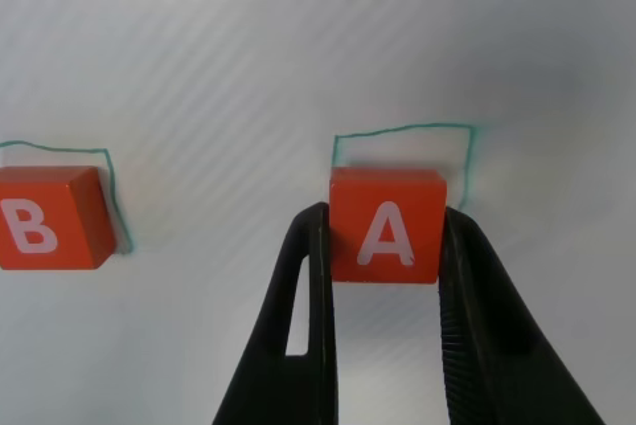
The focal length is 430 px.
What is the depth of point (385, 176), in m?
0.11
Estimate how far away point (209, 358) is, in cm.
16.8
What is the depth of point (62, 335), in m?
0.16
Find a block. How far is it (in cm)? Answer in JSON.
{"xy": [39, 204], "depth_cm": 12.3}
